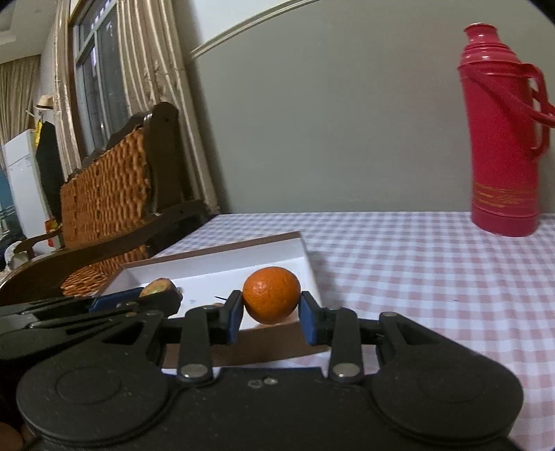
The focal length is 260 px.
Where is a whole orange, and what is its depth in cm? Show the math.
Pixel: (272, 288)
Edges: (266, 267), (278, 322)
Apparent size = sqrt((278 - 266)^2 + (322 - 267)^2) = 56 px
Real size: about 3.2 cm
Distance = focal length * real size / apparent size = 260 * 3.2 / 56 = 14.9 cm
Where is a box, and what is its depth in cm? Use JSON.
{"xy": [208, 273], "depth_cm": 41.9}
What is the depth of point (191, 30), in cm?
64.7
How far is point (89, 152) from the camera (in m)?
1.574
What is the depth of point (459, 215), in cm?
41.4
